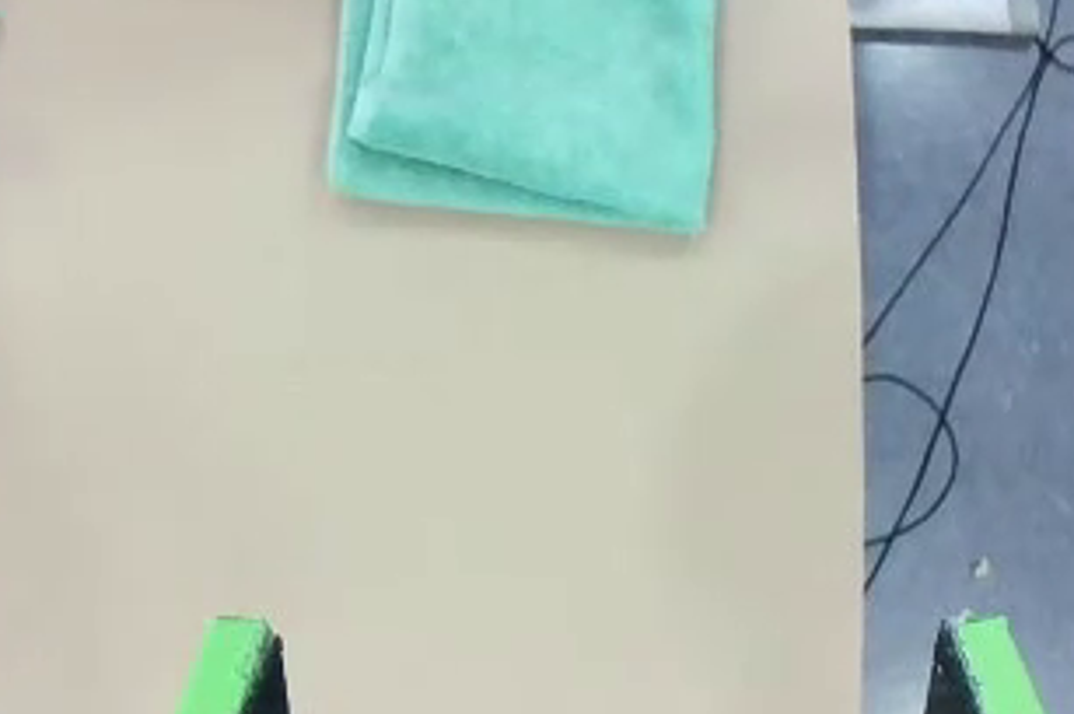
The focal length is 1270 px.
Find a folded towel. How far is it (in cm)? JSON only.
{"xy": [530, 36], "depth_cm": 58.9}
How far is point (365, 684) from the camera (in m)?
0.56
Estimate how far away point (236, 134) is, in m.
0.60
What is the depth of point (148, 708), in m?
0.56
